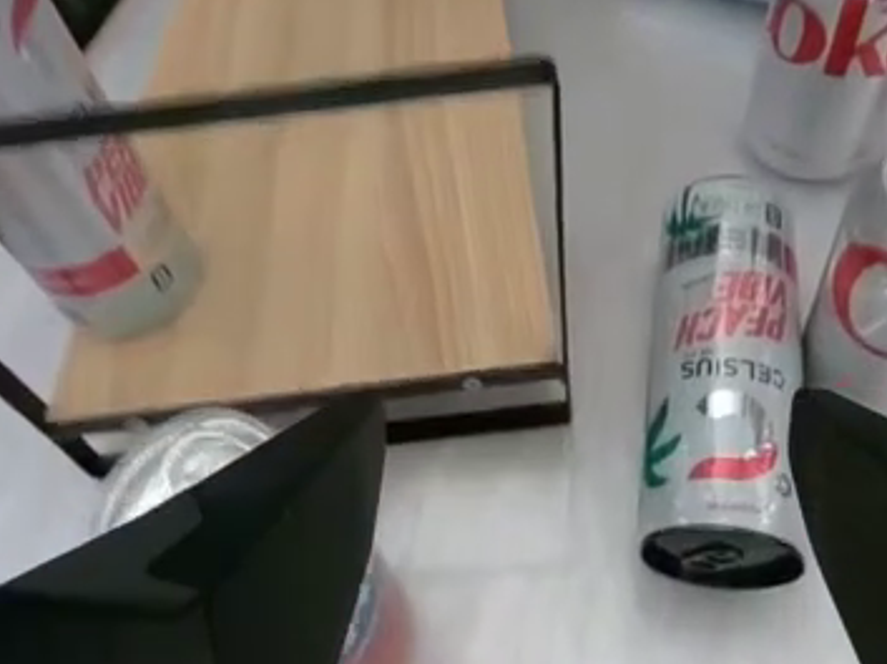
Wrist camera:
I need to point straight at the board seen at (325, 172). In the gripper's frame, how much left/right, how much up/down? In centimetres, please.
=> 9.4 to the left, 2.5 down
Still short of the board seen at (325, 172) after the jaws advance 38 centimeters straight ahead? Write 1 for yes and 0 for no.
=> 0
